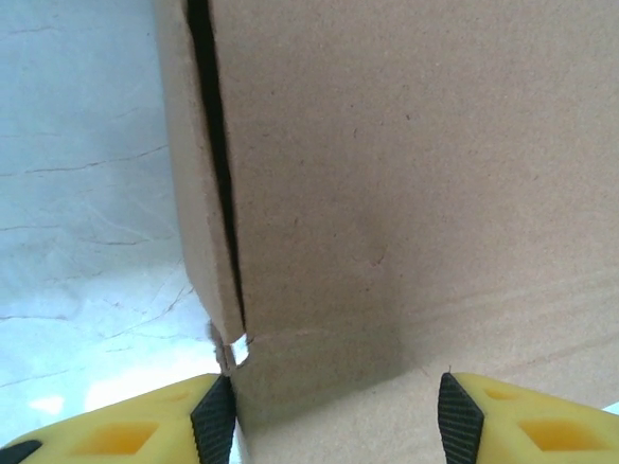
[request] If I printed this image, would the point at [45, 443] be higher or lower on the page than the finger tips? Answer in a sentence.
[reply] In the image, the point at [45, 443] appears lower than the finger tips.
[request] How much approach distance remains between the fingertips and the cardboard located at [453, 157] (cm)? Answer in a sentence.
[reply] Counting only the direction the gripper points, the cardboard located at [453, 157] is ahead of the jaw tips by 5.0 cm.
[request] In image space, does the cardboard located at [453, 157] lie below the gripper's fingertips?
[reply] No.
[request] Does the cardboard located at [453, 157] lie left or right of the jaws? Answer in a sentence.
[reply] Compared with the jaws, the cardboard located at [453, 157] is off to the right.
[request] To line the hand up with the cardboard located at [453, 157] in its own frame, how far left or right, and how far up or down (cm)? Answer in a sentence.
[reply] In the end effector's frame, pointing the fingers straight at the cardboard located at [453, 157] calls for a shift of 3.4 cm to the right and 4.1 cm up.
